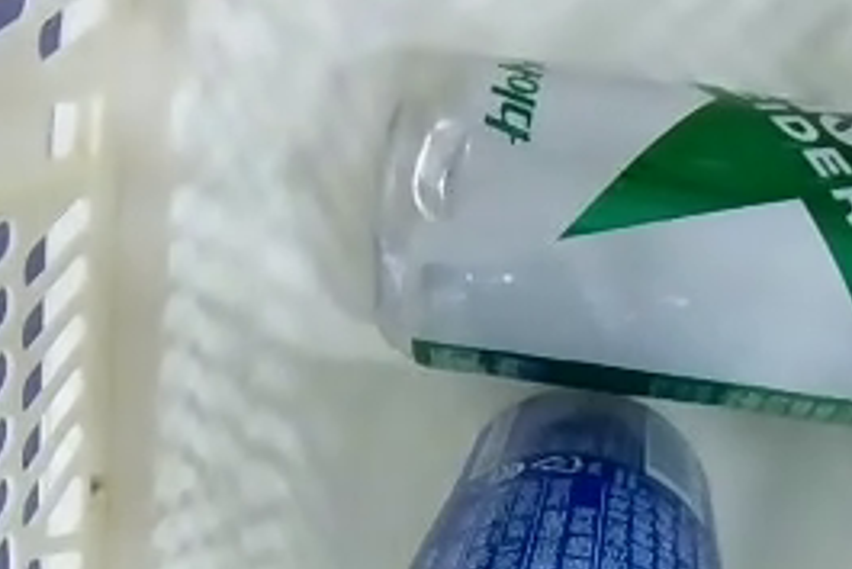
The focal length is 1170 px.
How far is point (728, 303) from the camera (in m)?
0.170
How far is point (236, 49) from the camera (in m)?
0.213
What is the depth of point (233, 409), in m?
0.234
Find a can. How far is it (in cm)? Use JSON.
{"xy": [651, 239], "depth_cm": 16.8}
